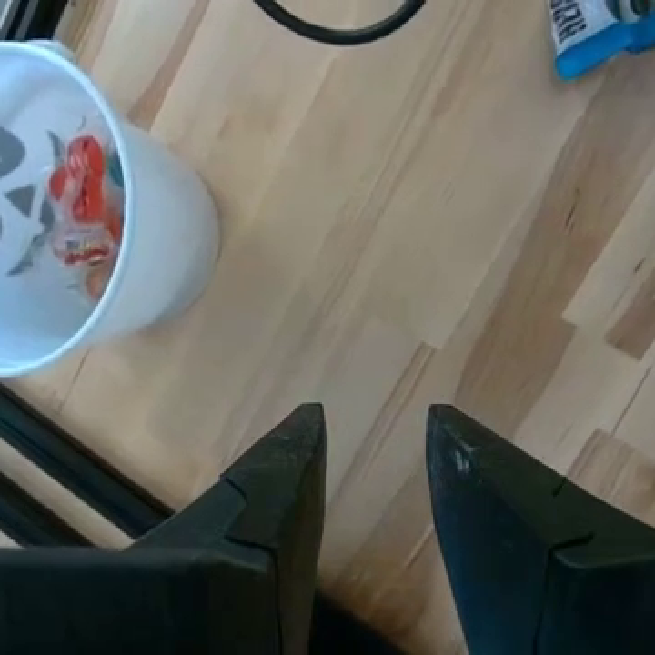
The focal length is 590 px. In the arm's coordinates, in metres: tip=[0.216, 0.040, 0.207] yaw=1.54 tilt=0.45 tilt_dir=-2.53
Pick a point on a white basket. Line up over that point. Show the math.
White basket: at (170, 230)
Spot straight below the gripper: (461, 369)
Gap right in the picture: about -0.131 m
Gap up in the picture: about 0.070 m
Picture right, in the arm's axes = (cos(yaw), sin(yaw)) = (cos(1.54), sin(1.54)) = (0.031, 1.000)
Picture up, in the arm's axes = (-sin(yaw), cos(yaw)) = (-1.000, 0.031)
Move = gap right * picture right + gap up * picture up = -0.131 * (0.031, 1.000) + 0.070 * (-1.000, 0.031) = (-0.074, -0.129) m
New position = tip + move = (0.216, 0.040) + (-0.074, -0.129) = (0.142, -0.089) m
Length of the move = sqrt((-0.074)^2 + (-0.129)^2) = 0.149 m
Lined up before the move (within 0.02 m)? 0.149 >= 0.02, so no
